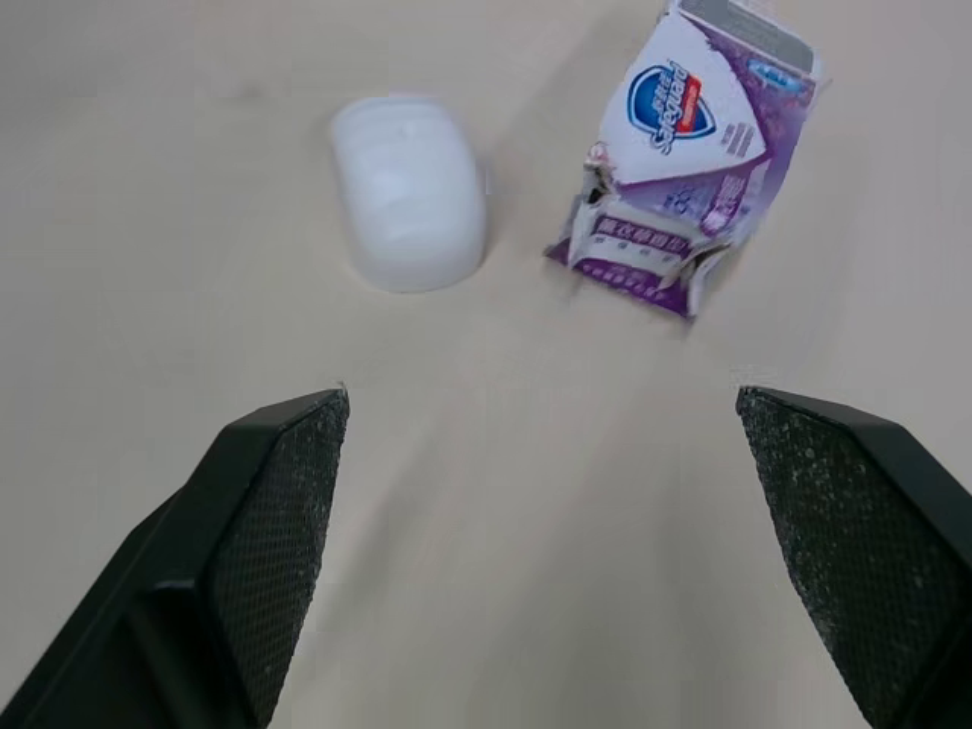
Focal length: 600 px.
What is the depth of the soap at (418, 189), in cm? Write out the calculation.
Actual size ≈ 3.9 cm
Opposite edges: (342, 205), (482, 177)
Size in pixels = √((482 - 342)² + (205 - 177)²) = 143 px
Depth = focal length × actual size / size in pixels = 600 × 3.9 / 143 = 16.4 cm
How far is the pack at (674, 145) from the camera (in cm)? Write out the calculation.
Actual size ≈ 4.6 cm
Opposite edges: (606, 111), (774, 195)
Size in pixels = √((774 - 606)² + (195 - 111)²) = 188 px
Depth = focal length × actual size / size in pixels = 600 × 4.6 / 188 = 14.7 cm
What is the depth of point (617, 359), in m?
0.16
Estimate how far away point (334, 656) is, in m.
0.11
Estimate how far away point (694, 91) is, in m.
0.14
